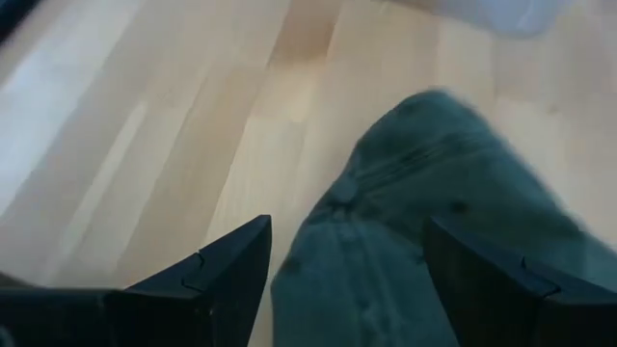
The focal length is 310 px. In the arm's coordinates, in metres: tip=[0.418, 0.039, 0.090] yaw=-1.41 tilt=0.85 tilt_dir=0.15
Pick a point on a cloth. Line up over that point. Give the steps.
Cloth: at (431, 167)
Where the gripper would land: (326, 282)
Gap right in the image ≈ 0.064 m
Gap up in the image ≈ 0.061 m
Image right, in the arm's axes = (cos(yaw), sin(yaw)) = (cos(-1.41), sin(-1.41)) = (0.160, -0.987)
Image up, in the arm's axes = (-sin(yaw), cos(yaw)) = (0.987, 0.160)
Move = gap right × image right + gap up × image up = 0.064 × (0.160, -0.987) + 0.061 × (0.987, 0.160) = (0.070, -0.053) m
New position = tip + move = (0.418, 0.039) + (0.070, -0.053) = (0.488, -0.014) m
Length of the move = √(0.070² + (-0.053)²) = 0.088 m
Lined up already (within 0.02 m)? 0.088 ≥ 0.02, so no
